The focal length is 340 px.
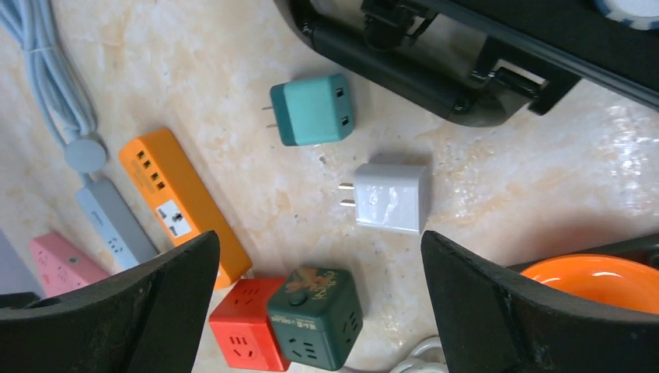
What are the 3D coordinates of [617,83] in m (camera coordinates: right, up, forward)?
(0.099, 0.036, 0.114)

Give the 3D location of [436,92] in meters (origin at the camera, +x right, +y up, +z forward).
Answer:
(0.055, 0.050, 0.172)

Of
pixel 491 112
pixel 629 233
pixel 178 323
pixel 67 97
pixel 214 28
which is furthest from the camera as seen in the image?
pixel 67 97

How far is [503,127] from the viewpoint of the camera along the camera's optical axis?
0.188m

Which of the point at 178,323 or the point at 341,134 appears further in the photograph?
the point at 341,134

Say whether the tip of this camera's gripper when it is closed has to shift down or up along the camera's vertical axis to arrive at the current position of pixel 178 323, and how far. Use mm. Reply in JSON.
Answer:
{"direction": "down", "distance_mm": 22}

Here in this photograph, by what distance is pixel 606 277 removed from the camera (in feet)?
0.558

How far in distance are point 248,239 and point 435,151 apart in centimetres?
19.8

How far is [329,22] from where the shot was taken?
0.184 metres

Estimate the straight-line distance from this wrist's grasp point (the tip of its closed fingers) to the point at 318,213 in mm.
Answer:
123

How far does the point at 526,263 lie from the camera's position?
213mm

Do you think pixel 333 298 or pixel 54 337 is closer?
pixel 54 337

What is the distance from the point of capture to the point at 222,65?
25.5 cm

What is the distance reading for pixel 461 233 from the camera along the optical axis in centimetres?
22.5

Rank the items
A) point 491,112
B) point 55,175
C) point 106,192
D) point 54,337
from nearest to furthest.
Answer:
1. point 54,337
2. point 491,112
3. point 106,192
4. point 55,175

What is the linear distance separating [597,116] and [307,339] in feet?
0.751

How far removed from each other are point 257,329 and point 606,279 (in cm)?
23.4

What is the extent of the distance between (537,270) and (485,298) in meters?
0.120

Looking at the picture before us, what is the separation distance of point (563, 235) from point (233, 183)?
25.0cm

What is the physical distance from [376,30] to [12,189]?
0.652 meters

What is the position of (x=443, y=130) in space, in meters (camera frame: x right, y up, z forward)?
(0.069, 0.035, 0.203)

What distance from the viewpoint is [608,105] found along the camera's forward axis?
163 mm

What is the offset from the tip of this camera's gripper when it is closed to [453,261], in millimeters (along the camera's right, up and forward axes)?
(45, -4, -38)

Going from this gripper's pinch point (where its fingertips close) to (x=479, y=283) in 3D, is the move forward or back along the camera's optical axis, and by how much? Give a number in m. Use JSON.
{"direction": "back", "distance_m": 0.056}

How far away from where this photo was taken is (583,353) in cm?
5.6

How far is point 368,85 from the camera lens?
0.212 m

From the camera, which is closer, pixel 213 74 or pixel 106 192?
pixel 213 74
